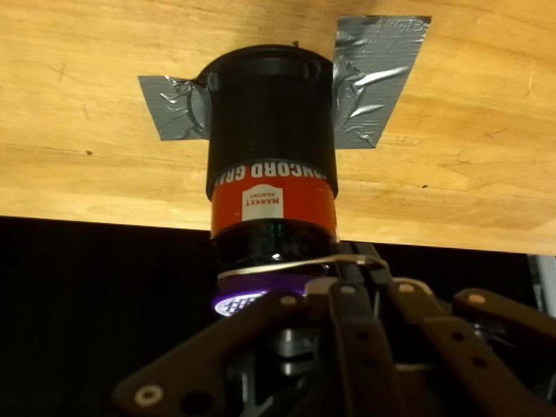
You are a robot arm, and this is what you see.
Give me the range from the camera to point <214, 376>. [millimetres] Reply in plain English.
From the lens, point <214, 376> is about 92 mm away.

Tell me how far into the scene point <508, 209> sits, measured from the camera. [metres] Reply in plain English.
Point <508, 209> lies at roughly 0.455 m from the camera.

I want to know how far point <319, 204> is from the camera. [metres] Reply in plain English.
From the viewpoint of this photo, point <319, 204> is 0.225 m away.

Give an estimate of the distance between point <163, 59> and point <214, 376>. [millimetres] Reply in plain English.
The straight-line distance between point <163, 59> and point <214, 376> is 207 mm.

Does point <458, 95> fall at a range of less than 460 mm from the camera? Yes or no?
Yes.

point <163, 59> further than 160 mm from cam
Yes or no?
Yes.

